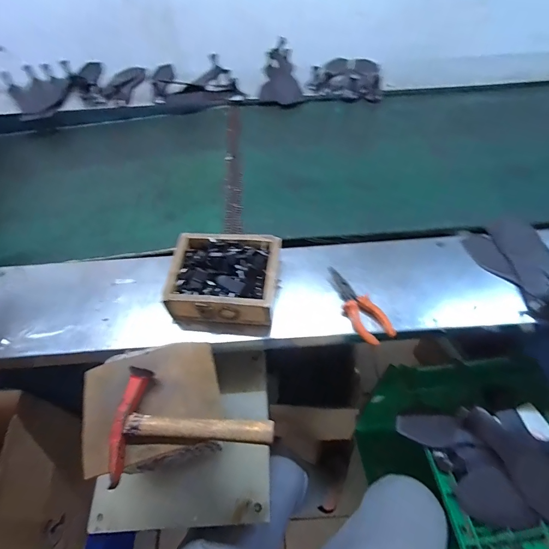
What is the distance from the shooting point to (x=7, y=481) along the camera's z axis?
1.932 feet

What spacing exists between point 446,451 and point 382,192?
564mm

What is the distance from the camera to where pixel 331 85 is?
3.327 feet

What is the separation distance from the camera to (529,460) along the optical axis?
0.589 meters

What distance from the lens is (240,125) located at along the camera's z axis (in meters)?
0.939

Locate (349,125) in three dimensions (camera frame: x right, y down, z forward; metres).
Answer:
(0.214, -0.423, 0.998)

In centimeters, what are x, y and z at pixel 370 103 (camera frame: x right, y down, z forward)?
(29.3, -51.7, 106.6)

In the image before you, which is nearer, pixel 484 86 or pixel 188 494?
pixel 188 494

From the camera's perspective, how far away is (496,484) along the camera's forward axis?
587mm

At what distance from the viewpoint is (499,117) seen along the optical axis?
3.279ft

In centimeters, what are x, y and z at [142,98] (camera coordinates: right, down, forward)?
(-39.4, -52.1, 103.9)

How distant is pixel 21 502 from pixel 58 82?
3.698 ft

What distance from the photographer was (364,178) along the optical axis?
33.26 inches

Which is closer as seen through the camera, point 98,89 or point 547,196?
point 547,196

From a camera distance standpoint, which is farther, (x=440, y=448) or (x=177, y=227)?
(x=177, y=227)

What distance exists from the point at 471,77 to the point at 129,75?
1.079 metres

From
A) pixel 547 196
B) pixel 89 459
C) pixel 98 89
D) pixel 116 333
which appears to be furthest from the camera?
pixel 98 89

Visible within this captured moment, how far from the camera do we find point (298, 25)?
70.62 inches

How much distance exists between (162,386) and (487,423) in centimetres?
59.4

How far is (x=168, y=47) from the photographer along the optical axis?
175.6 cm

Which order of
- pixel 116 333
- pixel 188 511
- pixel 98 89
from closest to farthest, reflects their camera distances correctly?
pixel 188 511 < pixel 116 333 < pixel 98 89

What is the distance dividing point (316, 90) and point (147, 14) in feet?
3.791

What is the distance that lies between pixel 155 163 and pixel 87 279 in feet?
1.248
